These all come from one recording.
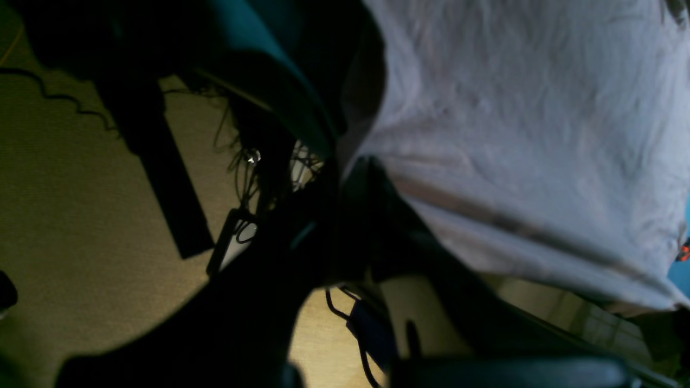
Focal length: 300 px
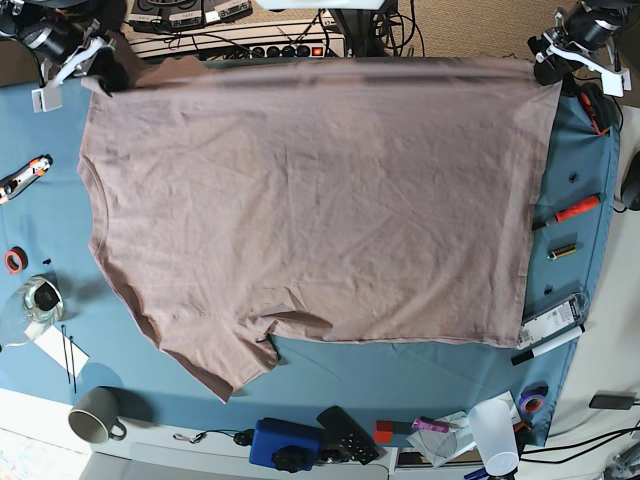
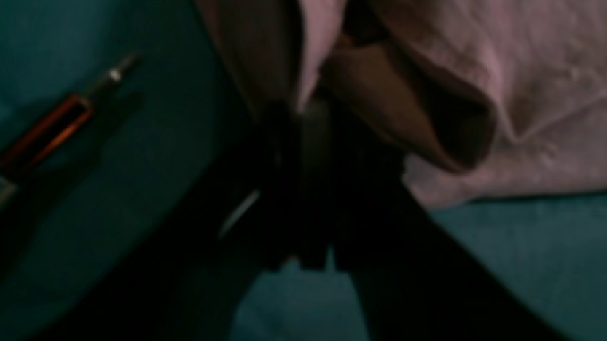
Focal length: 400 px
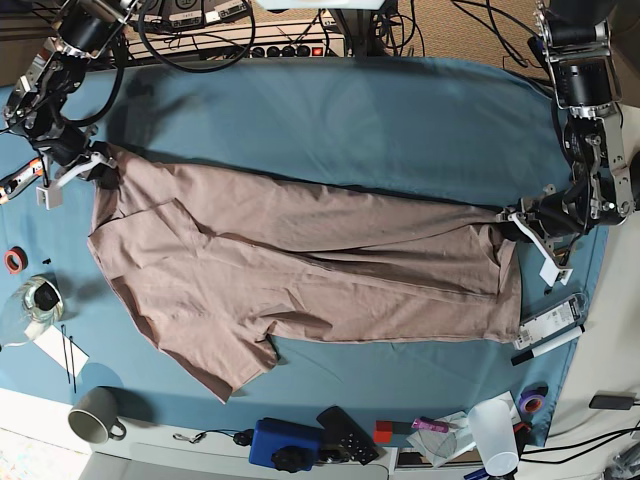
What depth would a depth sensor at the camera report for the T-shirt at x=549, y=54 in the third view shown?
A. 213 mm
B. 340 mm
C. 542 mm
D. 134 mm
D. 134 mm
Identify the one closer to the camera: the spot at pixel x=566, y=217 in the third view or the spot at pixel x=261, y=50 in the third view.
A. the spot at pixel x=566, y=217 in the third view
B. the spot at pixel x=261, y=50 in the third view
B. the spot at pixel x=261, y=50 in the third view
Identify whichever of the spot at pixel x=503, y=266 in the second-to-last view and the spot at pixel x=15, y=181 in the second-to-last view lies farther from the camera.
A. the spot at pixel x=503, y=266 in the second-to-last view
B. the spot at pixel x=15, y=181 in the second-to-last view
A. the spot at pixel x=503, y=266 in the second-to-last view
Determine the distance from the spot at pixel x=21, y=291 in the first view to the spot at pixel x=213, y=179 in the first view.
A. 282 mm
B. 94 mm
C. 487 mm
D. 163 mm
C. 487 mm
